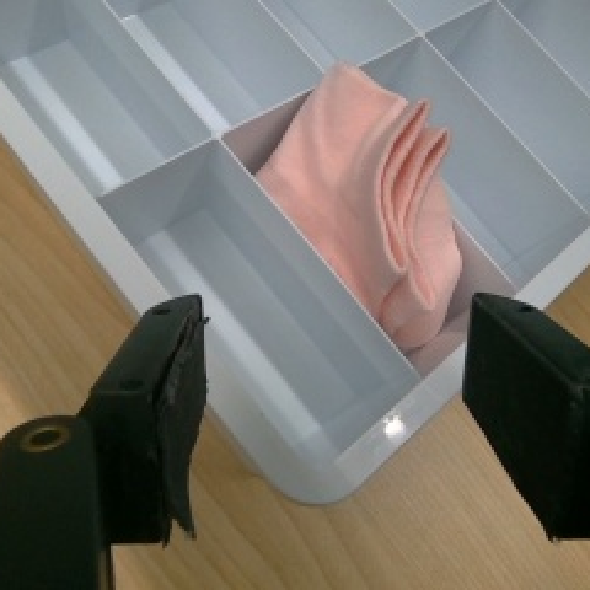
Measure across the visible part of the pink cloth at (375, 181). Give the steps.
Real size ≈ 9.4 cm
Opposite edges: (305, 98), (457, 278)
Size in pixels = √((457 − 305)² + (278 − 98)²) = 236 px
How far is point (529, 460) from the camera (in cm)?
8.0
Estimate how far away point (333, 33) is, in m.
0.291
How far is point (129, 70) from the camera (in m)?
0.228
